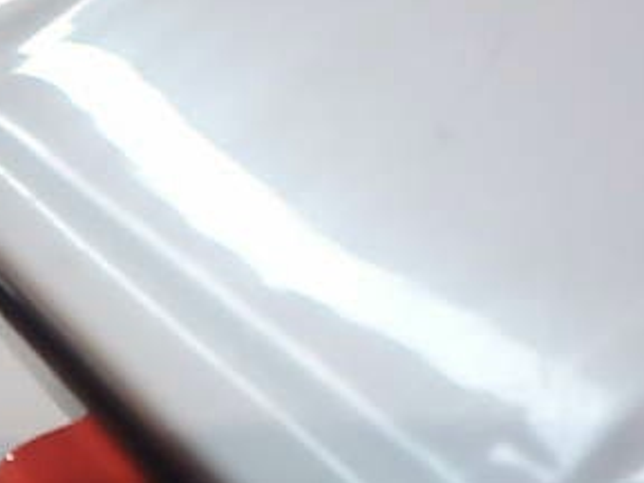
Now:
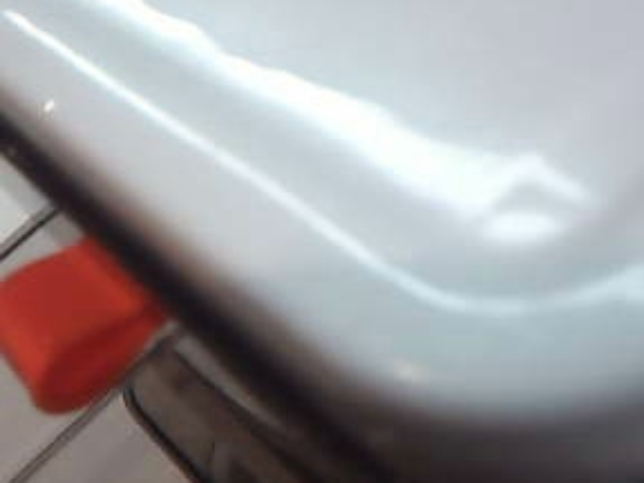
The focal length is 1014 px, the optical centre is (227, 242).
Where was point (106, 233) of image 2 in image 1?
moved
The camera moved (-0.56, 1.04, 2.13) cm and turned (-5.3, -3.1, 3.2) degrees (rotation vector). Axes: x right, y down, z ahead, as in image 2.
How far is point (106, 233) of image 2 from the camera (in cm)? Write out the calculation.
Same point in image 1: it moved, so can't triangulate
Depth ≈ 8.2 cm
